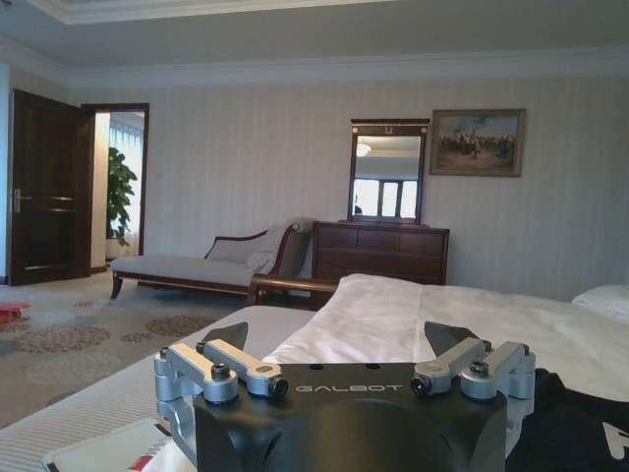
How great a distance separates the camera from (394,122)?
360.7cm

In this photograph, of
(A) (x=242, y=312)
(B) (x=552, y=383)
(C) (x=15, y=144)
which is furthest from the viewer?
(C) (x=15, y=144)

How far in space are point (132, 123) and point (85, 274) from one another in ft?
6.075

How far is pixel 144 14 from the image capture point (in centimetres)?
316.3

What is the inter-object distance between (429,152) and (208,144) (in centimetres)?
226.3

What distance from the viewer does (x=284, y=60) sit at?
3.826m

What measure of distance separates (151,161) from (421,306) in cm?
388.5

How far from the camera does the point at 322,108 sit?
150.30 inches

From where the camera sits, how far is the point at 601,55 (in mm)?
3248

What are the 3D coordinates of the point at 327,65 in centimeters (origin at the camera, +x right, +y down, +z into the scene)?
(10.9, -170.9, 376.9)

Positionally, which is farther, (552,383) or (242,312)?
(242,312)

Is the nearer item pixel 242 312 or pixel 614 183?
pixel 242 312

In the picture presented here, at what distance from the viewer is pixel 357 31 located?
3187 mm

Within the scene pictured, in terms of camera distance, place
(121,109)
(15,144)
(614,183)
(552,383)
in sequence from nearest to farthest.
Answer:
(552,383), (614,183), (15,144), (121,109)

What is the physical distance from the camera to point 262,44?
3530 millimetres

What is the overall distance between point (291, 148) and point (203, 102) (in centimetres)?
110.3

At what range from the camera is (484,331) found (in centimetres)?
99.2

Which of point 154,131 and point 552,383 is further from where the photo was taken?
point 154,131

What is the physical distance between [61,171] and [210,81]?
1.931 metres

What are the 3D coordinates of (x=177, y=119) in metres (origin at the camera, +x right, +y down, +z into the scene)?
(-1.504, -1.311, 4.178)

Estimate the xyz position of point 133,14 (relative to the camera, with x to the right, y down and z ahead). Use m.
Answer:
(-1.518, -1.874, 3.183)

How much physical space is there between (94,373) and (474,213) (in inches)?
124.41

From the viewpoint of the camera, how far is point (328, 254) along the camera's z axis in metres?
3.406
